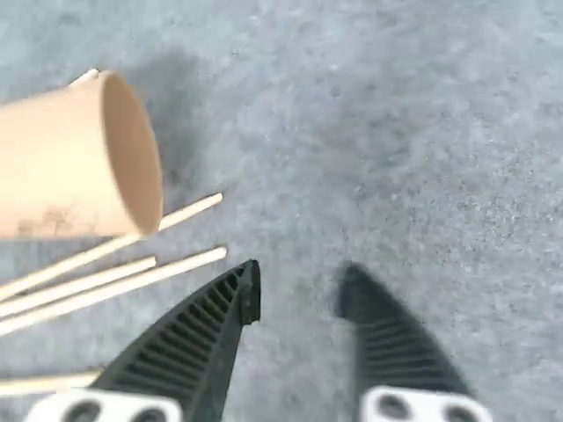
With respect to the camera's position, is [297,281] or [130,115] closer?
[130,115]

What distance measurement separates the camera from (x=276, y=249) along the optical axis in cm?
21.9

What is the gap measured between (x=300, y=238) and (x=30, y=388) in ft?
0.528

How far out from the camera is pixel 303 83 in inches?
8.81

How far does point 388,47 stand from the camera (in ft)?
0.751

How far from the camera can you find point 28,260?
0.208 meters

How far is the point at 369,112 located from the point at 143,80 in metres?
0.126

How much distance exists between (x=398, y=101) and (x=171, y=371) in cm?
19.4

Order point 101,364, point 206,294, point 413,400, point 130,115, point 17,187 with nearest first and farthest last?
point 413,400
point 206,294
point 17,187
point 130,115
point 101,364

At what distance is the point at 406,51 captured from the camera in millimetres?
230

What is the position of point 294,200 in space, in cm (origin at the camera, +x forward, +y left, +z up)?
(22.1, -0.2, 0.6)

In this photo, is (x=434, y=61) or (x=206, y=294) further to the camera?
(x=434, y=61)

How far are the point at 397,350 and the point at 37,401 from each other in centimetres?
20.5

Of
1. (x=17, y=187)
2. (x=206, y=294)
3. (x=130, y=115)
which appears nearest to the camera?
(x=206, y=294)

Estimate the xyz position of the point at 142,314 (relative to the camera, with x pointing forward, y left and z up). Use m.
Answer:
(0.212, 0.078, -0.055)

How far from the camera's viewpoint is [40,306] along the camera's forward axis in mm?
207

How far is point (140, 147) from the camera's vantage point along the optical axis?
0.621ft

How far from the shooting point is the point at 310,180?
0.222 m

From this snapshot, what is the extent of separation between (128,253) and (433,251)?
0.168 metres

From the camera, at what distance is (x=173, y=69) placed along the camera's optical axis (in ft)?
0.716

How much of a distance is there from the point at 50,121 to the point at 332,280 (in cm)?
15.3

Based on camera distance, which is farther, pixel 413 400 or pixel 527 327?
pixel 527 327

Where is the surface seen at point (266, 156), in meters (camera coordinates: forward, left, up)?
(0.220, 0.013, 0.031)
